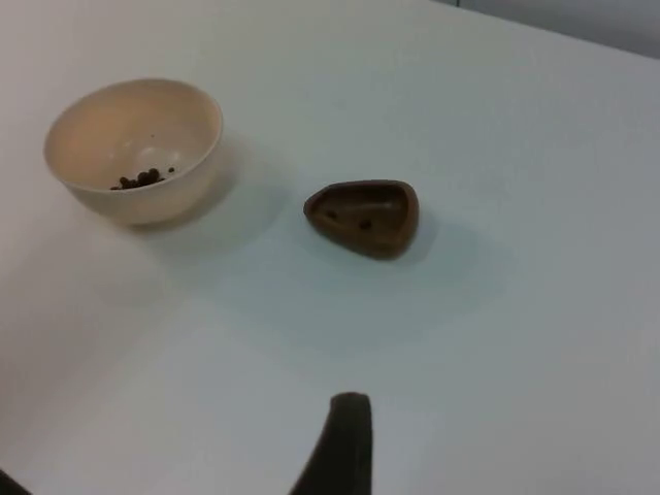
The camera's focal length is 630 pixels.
Q: Tell me how far into the scene the point at (510, 120) sits, measured from the camera. In inches, please.
A: 24 inches.
Q: How much farther from the camera is the point at (600, 100) than the point at (36, 348) (inches)?
A: 6 inches.
Q: Please report the distance between the lens and the point at (153, 388). In inches, please.
A: 17 inches.
Q: How far are the point at (567, 107) and the point at (510, 120) from each other (inches)?
A: 2 inches.
Q: Estimate, in the real 3D scene, the distance from the point at (36, 348) to the point at (133, 345). In inches, please.
A: 3 inches.
